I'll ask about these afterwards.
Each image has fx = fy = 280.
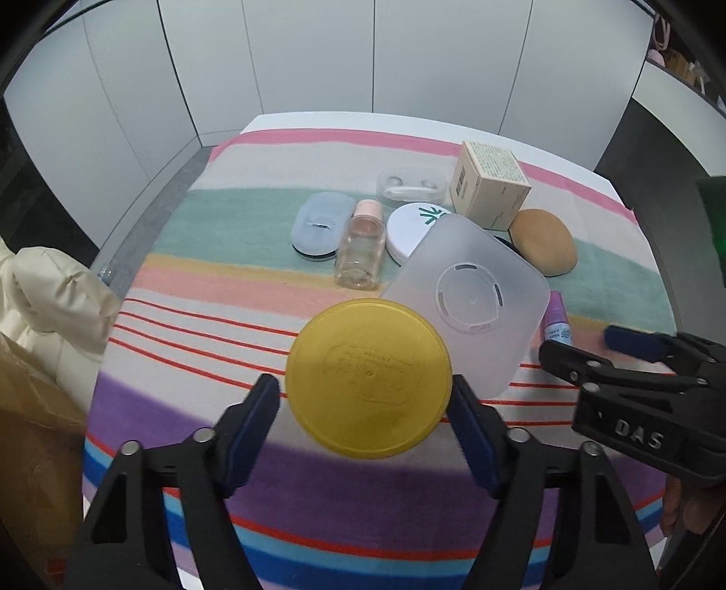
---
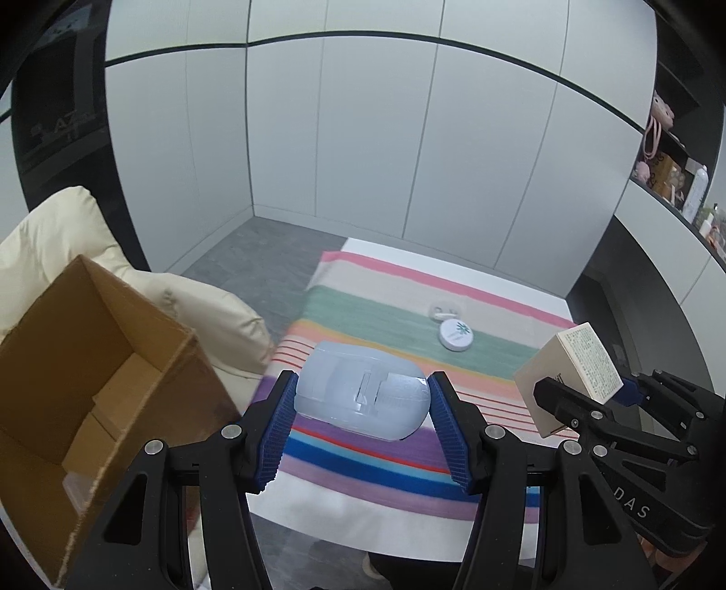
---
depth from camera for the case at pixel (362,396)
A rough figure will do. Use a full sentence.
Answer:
From where the picture was taken, the case at pixel (362,396) is about 4 inches away.
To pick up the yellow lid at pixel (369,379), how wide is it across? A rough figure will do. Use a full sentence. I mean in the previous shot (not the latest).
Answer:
To grasp the yellow lid at pixel (369,379), the gripper must open about 2 inches.
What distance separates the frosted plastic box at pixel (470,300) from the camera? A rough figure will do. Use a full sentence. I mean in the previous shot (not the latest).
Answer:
The depth at the frosted plastic box at pixel (470,300) is 5 inches.
